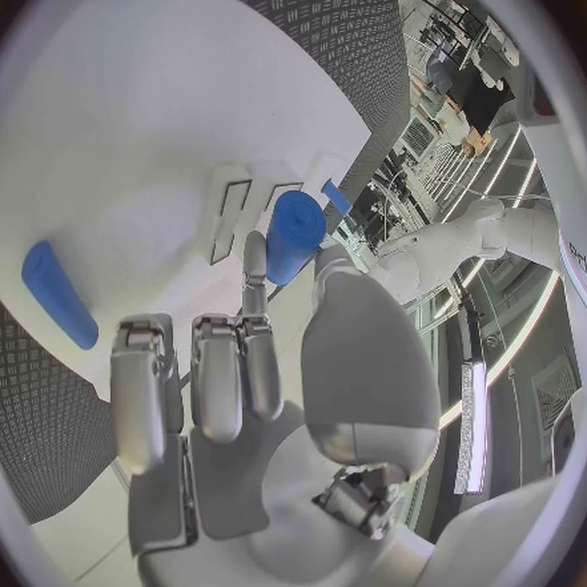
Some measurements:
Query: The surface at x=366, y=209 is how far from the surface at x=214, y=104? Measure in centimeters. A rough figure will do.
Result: Roughly 172 centimeters.
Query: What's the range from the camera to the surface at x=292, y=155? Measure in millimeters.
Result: Roughly 138 millimeters.
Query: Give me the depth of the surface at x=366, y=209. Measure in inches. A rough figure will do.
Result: Roughly 60 inches.
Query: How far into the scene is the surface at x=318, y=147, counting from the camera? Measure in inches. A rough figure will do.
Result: Roughly 6 inches.
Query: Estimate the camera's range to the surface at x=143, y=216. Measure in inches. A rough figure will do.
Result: Roughly 3 inches.
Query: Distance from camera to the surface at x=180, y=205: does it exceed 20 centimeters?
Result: No.
